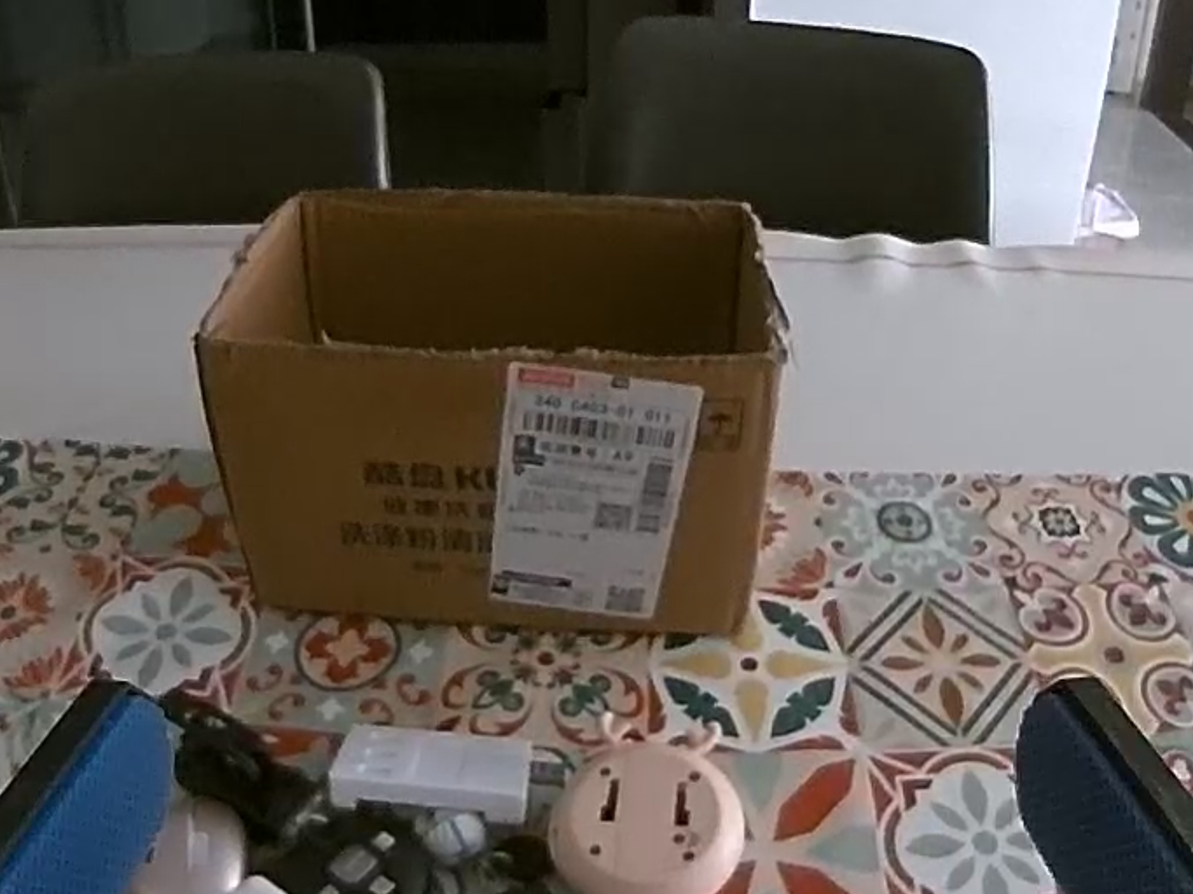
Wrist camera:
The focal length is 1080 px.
Set the gripper width for the matt cardboard box: how wide is it? Tell me briefly.
Answer:
That'd be about 23.3 cm.
